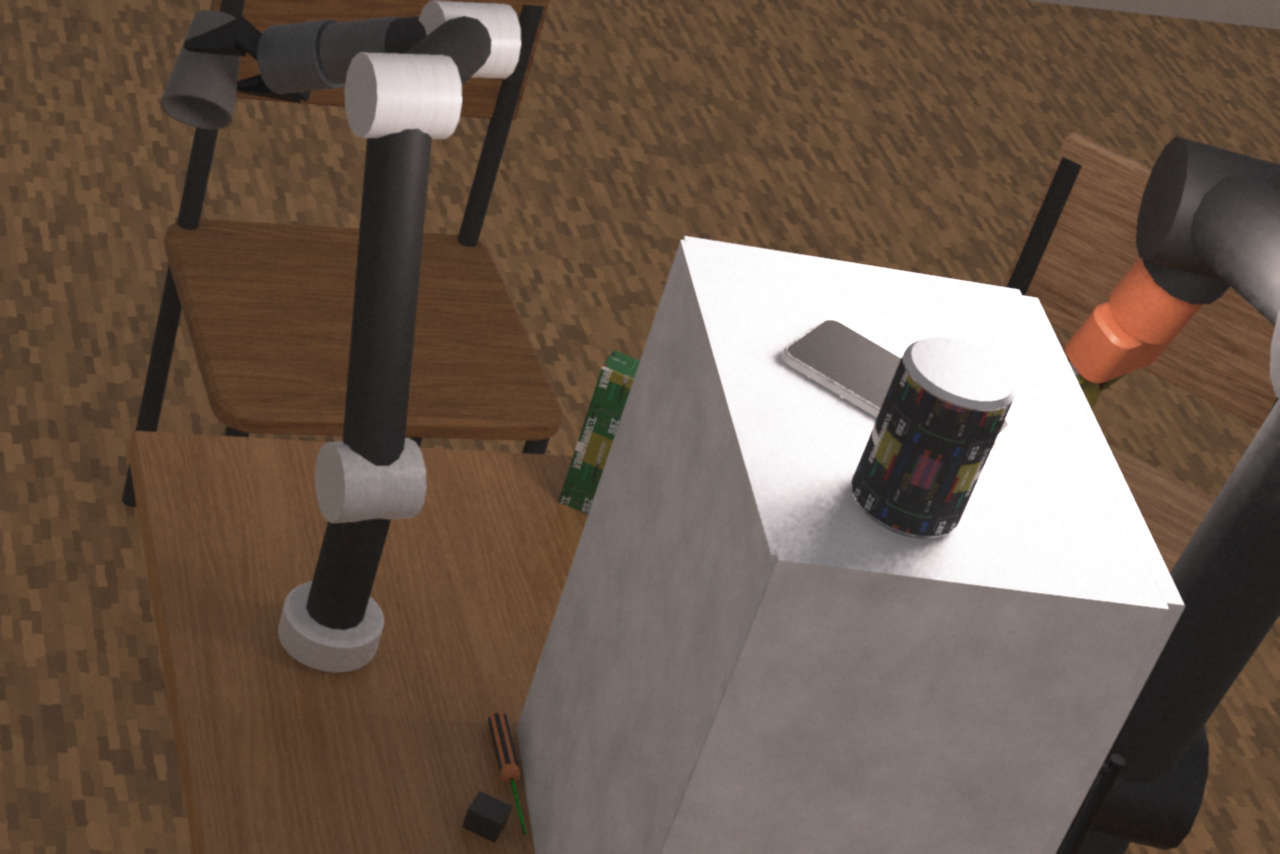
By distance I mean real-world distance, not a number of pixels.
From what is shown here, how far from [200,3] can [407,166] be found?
113.56 inches

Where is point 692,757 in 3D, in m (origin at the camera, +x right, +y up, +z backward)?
(0.034, -0.214, -1.602)

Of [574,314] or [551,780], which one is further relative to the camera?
[574,314]

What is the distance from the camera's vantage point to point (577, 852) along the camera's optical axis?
1.829 m

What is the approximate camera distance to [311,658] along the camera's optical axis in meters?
2.034

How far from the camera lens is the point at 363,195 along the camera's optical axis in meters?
1.906

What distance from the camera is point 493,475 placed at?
7.635ft

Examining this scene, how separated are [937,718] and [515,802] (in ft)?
1.580

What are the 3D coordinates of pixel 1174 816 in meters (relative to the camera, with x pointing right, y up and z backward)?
(0.408, -0.298, -1.889)

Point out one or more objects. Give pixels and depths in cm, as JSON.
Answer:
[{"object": "screwdriver", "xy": [506, 755], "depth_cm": 200.1}, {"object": "cup", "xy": [203, 80], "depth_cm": 222.9}]

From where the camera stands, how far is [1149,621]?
1.580 meters

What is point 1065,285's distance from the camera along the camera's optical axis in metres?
3.268

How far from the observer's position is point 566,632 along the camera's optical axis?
194.2 cm

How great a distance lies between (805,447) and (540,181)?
288.6 cm

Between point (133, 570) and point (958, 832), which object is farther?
point (133, 570)

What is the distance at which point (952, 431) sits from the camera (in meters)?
1.510

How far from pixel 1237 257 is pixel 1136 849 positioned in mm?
1726

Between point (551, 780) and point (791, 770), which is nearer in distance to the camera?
point (791, 770)
